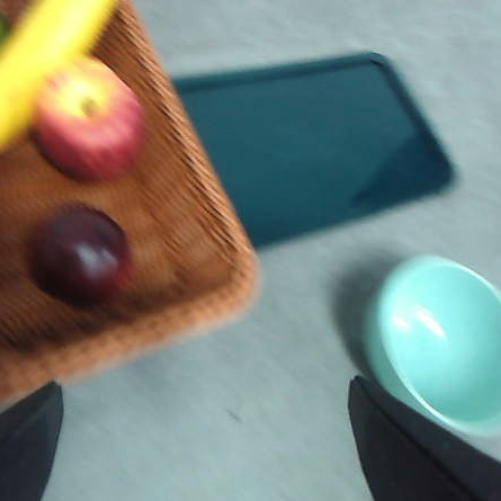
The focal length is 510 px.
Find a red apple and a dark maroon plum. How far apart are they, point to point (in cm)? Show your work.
Red apple: at (90, 117), depth ≈ 31.6 cm
Dark maroon plum: at (80, 258), depth ≈ 28.9 cm
Offset across the image ≈ 8.8 cm
Depth offset = 31.6 - 28.9 = 2.7 cm
Straight-line distance = √(offset across the image² + depth offset²) = √(8.8² + 2.7²) = 9.2 cm
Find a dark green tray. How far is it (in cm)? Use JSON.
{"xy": [323, 143], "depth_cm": 46.4}
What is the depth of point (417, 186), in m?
0.478
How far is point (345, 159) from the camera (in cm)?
46.5
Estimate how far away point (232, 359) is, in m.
0.365
